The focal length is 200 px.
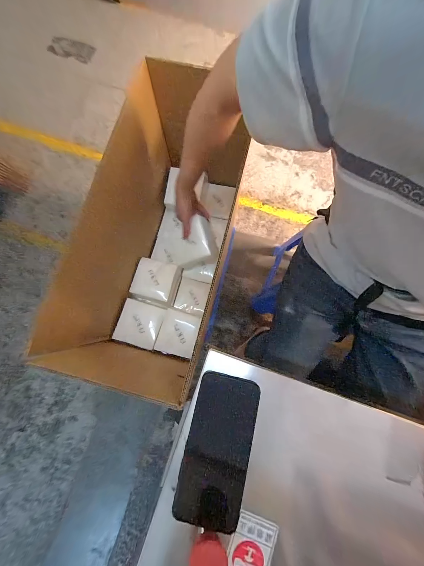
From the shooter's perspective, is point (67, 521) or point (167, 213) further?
point (67, 521)

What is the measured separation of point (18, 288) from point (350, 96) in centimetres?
136.7

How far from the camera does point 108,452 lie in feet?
3.003

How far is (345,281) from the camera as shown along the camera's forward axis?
432 millimetres

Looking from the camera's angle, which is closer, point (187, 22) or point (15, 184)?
point (15, 184)

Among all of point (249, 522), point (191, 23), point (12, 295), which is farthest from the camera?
point (191, 23)

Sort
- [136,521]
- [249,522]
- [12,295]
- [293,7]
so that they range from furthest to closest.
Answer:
[12,295] → [136,521] → [249,522] → [293,7]

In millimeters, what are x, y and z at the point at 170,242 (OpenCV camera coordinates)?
(-153, -148, 735)

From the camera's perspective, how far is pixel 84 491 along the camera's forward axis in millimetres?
891

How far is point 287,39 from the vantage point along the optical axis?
183mm

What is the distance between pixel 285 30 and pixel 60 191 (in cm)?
135.2

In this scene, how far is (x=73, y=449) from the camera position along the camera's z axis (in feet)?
3.012

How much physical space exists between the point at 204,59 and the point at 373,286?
7.776 feet

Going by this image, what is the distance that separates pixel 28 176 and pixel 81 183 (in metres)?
0.251

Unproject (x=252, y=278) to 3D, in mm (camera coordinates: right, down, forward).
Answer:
(212, -23, 1060)

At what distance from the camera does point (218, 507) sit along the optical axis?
23.1 cm

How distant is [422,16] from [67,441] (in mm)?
1419

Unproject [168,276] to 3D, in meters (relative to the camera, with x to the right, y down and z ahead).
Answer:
(-0.132, -0.020, 0.615)

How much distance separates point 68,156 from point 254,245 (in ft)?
3.905

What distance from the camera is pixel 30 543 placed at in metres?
0.865

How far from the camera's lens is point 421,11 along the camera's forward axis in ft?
0.347

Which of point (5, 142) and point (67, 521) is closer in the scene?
point (67, 521)

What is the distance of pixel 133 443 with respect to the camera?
0.928 m
